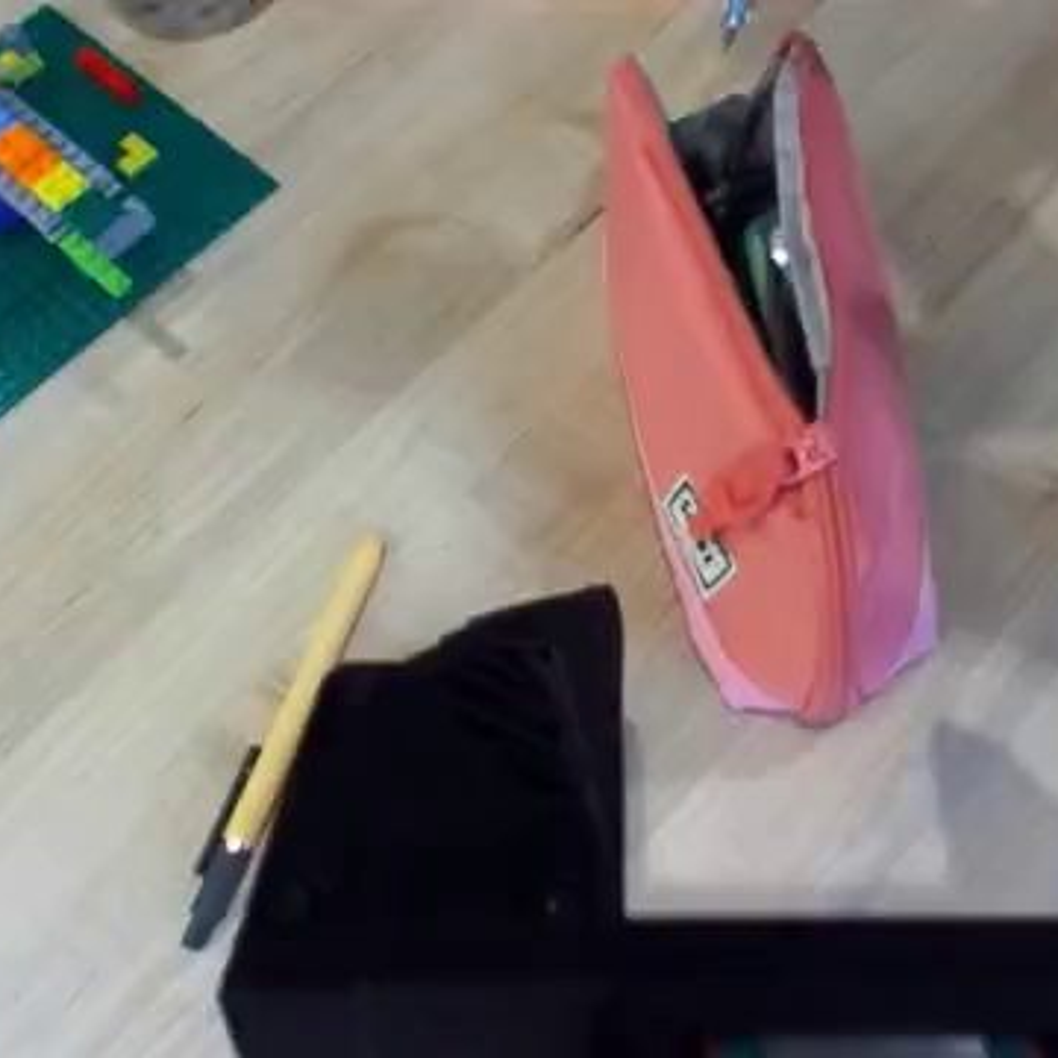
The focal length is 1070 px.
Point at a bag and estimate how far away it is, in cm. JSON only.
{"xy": [721, 348], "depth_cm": 31.2}
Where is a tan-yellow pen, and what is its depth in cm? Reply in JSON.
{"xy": [224, 865], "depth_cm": 34.1}
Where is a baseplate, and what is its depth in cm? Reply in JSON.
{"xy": [1, 298], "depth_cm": 42.9}
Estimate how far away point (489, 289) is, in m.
0.430
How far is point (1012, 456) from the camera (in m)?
0.395
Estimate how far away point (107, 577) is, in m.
0.388
